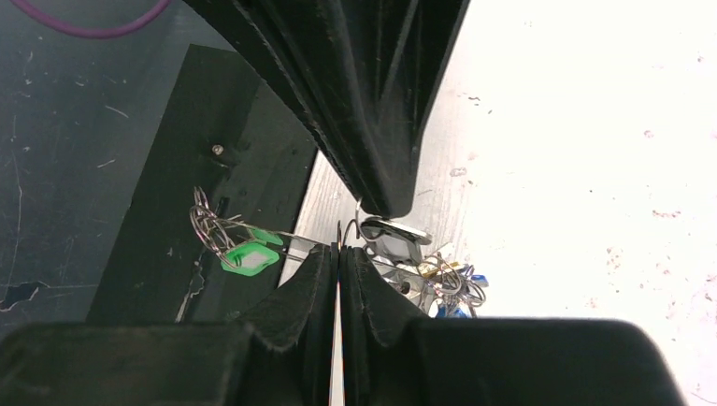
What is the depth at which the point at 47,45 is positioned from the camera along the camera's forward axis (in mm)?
356

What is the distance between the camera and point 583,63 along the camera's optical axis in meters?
0.33

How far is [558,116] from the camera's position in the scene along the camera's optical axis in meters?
0.32

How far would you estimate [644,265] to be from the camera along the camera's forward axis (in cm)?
28.6

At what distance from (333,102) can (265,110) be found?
236 millimetres

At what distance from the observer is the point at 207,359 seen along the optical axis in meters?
0.03

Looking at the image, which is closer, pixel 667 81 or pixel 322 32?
pixel 322 32

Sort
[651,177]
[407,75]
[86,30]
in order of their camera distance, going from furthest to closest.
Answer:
[86,30]
[651,177]
[407,75]

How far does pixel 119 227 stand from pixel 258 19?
0.904ft

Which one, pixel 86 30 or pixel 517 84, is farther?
pixel 86 30

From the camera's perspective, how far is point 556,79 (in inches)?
12.72

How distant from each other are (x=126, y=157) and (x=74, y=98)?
7.9 centimetres

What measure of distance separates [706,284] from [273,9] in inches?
13.18

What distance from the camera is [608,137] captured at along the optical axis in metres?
0.31

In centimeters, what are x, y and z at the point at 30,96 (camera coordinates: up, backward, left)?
(9.3, -34.4, 28.8)

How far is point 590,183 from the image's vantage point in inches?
11.90

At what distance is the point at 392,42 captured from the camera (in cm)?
11.0

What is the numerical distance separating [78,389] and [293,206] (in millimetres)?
282

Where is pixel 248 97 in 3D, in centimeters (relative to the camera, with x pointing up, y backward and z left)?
(8.6, -33.0, 9.0)

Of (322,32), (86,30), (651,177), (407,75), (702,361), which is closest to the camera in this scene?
(322,32)

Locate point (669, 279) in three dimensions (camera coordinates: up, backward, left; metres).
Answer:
(-0.053, -0.283, -0.215)

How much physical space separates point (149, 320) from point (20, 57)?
273 mm

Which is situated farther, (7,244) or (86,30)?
(86,30)
